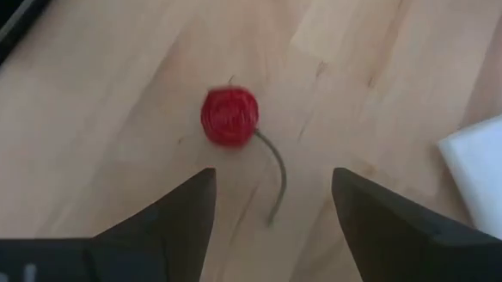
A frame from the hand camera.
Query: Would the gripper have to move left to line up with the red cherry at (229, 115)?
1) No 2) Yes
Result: 2) Yes
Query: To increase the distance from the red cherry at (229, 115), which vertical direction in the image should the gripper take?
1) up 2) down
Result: 2) down
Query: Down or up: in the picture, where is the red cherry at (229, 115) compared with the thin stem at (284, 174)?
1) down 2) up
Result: 2) up
